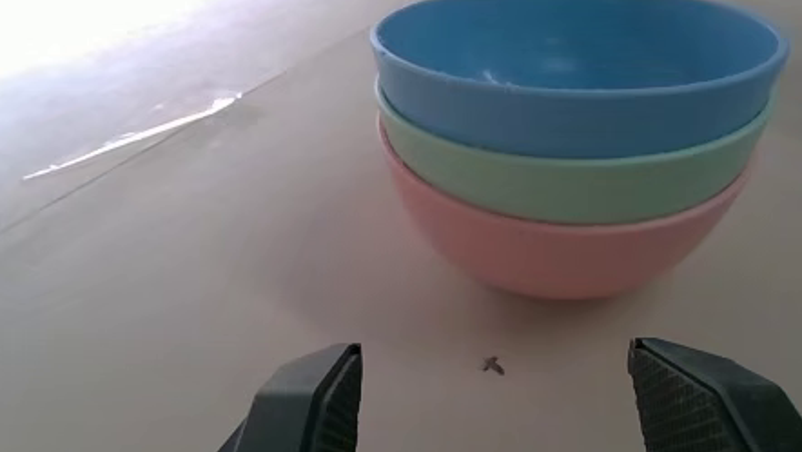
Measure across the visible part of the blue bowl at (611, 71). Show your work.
True size: about 11.2 cm
Endpoints: (380, 71), (779, 71)
Apparent size = 779 - 380 = 399 px
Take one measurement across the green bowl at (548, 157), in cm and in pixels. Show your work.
True size: about 10.3 cm
Endpoints: (397, 151), (743, 167)
Apparent size = sqrt((743 - 397)^2 + (167 - 151)^2) = 346 px
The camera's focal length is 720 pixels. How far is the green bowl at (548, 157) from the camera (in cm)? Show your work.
Depth = focal length * true size / apparent size = 720 * 10.3 / 346 = 21.4 cm
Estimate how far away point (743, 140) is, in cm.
20.2
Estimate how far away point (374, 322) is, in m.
0.241
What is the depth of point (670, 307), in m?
0.239
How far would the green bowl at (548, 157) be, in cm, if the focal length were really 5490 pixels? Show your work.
Depth = focal length * true size / apparent size = 5490 * 10.3 / 346 = 163.4 cm
